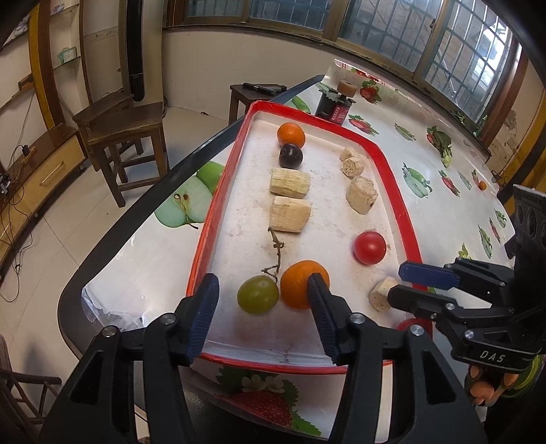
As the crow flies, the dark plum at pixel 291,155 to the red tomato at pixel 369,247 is 12.3 centimeters.
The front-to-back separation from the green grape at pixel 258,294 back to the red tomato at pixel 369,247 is 4.1 centimeters.
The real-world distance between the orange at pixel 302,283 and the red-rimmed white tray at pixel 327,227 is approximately 8.6 centimeters.
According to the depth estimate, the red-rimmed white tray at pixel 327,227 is 20.0 centimeters from the camera.
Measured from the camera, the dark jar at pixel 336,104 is 30.9 centimeters away.
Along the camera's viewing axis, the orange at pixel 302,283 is 13.1 centimeters out.
